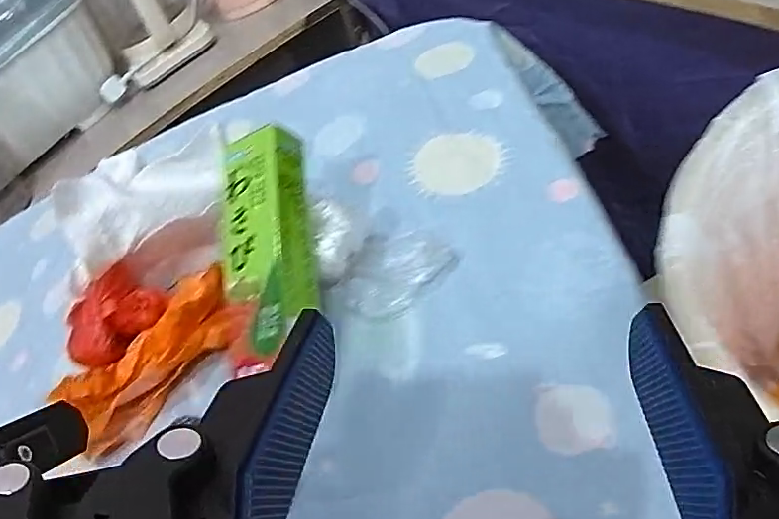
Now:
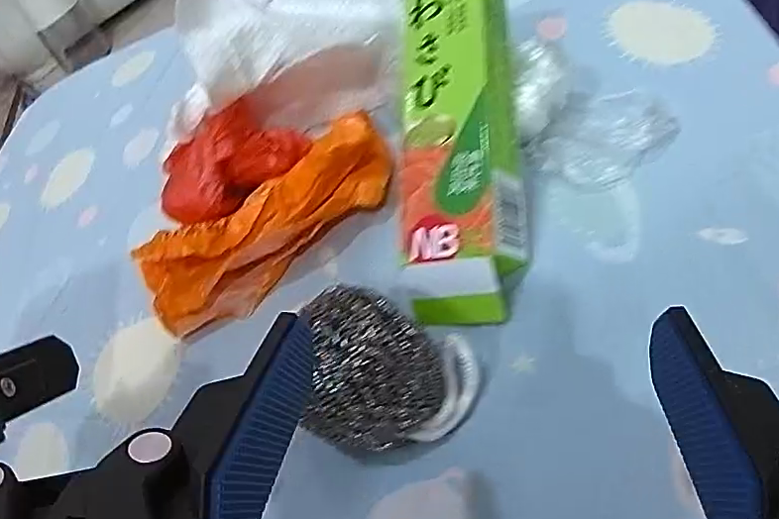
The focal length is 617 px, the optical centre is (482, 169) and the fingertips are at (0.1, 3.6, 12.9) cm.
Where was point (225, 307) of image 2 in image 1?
[120, 435]
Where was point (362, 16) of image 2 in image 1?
[202, 186]
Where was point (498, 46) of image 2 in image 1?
[292, 211]
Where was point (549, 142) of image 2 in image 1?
[351, 282]
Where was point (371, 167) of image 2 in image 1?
[218, 315]
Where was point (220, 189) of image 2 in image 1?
[109, 340]
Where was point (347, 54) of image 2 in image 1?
[190, 222]
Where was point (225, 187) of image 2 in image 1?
[113, 338]
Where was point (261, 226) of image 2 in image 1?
[139, 369]
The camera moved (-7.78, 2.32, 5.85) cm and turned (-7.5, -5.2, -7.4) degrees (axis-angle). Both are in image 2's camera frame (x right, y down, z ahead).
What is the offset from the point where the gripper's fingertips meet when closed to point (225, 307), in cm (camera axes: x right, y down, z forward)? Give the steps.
Same point in image 1: (120, 435)
Lens distortion: too large to triangulate
Depth by eye ≈ 26.5 cm
Right of the camera ≈ -12.0 cm
Down from the camera ≈ 6.4 cm
Offset = (right, down, depth) − fingertips = (-12.0, 6.4, 26.5) − (0.1, 3.6, 12.9) = (-12.1, 2.8, 13.6) cm
Between the fingers? no
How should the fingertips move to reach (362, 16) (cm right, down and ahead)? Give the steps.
Same point in image 1: (202, 186)
Lens distortion: too large to triangulate
Depth by eye ≈ 31.2 cm
Right of the camera ≈ -6.3 cm
Down from the camera ≈ -8.0 cm
Offset = (right, down, depth) − fingertips = (-6.3, -8.0, 31.2) − (0.1, 3.6, 12.9) = (-6.4, -11.6, 18.3) cm
Between the fingers? no
